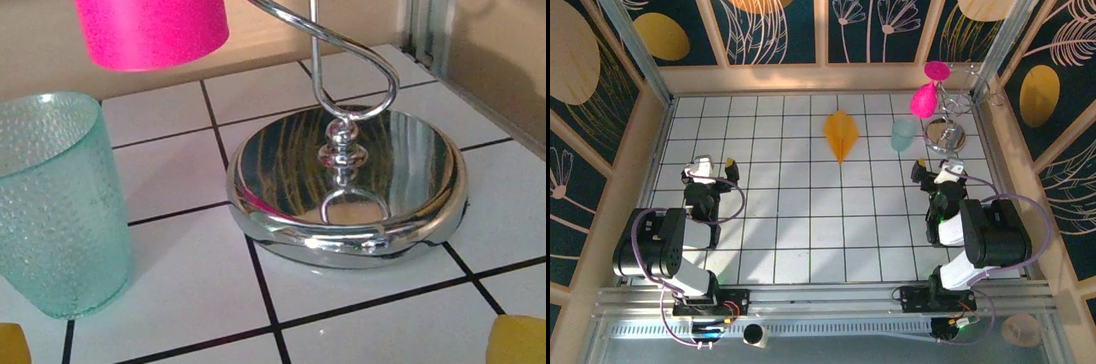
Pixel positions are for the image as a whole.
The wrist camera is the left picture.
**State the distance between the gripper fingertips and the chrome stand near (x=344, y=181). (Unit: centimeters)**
20.2

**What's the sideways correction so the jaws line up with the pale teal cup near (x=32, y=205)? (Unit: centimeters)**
8.5 to the left

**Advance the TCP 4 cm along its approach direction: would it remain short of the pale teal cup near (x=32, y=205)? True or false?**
True

